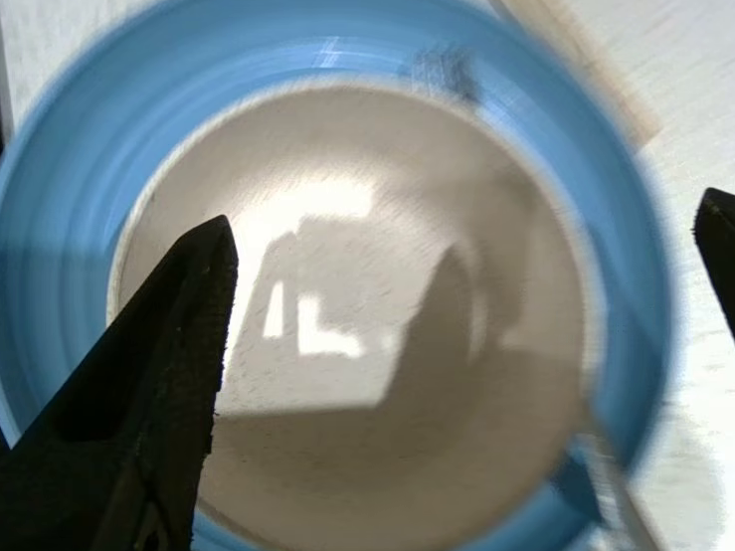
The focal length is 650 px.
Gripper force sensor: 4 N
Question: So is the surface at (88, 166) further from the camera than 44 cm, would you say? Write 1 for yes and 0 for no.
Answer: 0

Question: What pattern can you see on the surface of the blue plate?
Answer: It has faint concentric rings.

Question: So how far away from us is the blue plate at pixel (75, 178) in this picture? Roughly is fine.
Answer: Estimated at 18 cm.

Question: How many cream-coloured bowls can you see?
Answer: There is one cream-coloured bowl.

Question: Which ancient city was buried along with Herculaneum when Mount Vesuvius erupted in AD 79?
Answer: Pompeii

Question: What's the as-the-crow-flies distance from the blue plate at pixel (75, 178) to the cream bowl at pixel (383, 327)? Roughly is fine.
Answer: approx 10 cm

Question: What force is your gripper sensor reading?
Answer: The gripper force sensor reads 4 N.

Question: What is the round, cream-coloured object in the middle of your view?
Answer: a bowl

